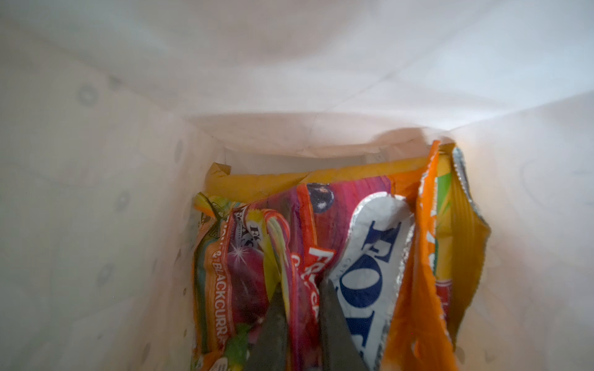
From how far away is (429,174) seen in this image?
87 mm

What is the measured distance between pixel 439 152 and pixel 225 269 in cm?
10.9

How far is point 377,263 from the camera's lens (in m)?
0.084

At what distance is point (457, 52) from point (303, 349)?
3.31 inches

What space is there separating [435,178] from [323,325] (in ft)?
0.235

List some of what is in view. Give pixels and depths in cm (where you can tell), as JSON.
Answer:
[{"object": "crinkly pink-orange snack packet", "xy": [246, 273], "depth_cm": 9.4}, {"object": "paper bag", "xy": [96, 161]}, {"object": "snacks", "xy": [370, 257], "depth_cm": 8.6}]

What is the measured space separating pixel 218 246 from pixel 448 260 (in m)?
0.111

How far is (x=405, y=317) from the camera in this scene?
0.081 meters

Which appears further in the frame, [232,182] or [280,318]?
[232,182]

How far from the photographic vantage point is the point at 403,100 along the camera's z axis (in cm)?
7.1

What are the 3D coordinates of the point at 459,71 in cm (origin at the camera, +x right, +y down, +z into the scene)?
(4.1, -2.6, 5.4)

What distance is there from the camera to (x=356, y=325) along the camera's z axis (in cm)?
7.5

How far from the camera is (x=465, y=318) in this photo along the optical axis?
0.100m

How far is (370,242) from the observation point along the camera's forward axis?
0.291 feet

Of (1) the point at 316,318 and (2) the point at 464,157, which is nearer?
(1) the point at 316,318

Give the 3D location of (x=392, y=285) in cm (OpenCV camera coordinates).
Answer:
(3.5, 3.9, 7.9)

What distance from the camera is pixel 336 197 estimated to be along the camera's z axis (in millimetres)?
93
